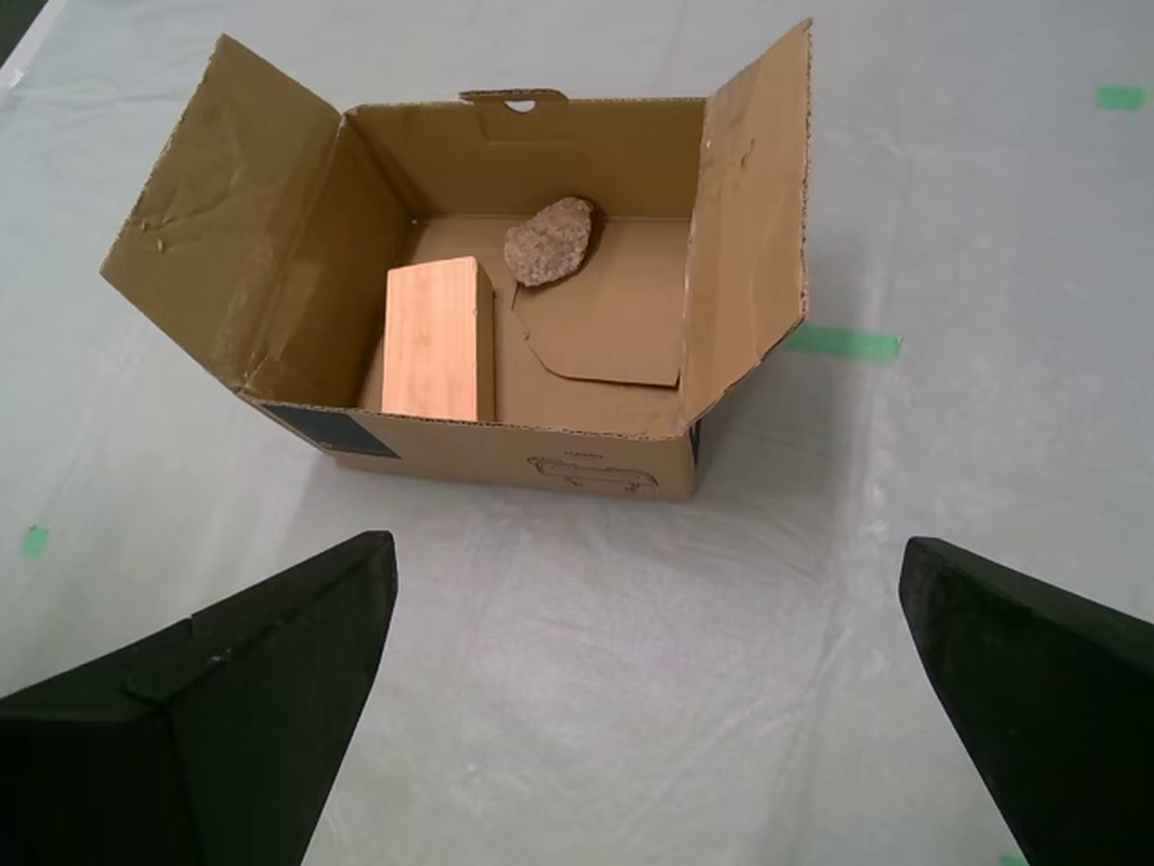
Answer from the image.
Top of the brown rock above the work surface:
0.028 meters
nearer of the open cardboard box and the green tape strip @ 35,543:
the open cardboard box
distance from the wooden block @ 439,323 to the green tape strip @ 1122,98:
0.456 meters
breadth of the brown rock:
0.058 meters
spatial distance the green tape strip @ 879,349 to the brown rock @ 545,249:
0.212 meters
